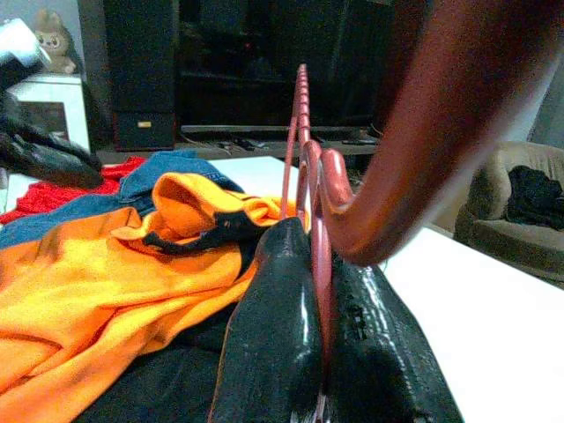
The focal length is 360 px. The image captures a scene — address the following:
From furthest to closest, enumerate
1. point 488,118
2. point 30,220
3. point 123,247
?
1. point 30,220
2. point 123,247
3. point 488,118

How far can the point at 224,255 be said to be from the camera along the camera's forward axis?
0.310m

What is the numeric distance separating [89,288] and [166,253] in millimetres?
62

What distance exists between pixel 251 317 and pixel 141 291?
244 mm

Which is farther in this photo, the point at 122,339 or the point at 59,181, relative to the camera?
the point at 59,181

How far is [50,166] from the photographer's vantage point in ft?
1.014

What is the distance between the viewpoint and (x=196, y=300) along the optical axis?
29.0 cm

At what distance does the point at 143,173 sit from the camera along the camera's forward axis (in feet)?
1.556

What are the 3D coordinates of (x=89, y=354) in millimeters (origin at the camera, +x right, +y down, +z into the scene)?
(-135, 103, 252)

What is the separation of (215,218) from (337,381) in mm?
251

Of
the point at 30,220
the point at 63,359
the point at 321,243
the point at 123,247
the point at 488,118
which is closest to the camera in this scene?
the point at 488,118

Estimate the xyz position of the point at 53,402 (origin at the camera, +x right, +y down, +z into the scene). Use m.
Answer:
(-0.152, 0.130, 0.240)

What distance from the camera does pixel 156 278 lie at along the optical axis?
28.9cm

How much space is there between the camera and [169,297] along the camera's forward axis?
0.920 ft

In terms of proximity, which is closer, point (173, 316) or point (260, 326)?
point (260, 326)

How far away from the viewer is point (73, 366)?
0.248m

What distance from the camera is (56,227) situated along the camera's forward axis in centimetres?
34.9

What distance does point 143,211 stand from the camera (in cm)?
40.6

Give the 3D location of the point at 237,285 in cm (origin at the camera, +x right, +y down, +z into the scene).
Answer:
(-3.7, 6.7, 30.9)

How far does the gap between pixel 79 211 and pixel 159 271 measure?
0.238 m

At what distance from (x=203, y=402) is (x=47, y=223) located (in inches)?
13.21

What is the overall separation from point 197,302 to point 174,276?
0.029 meters

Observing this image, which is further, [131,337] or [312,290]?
[131,337]
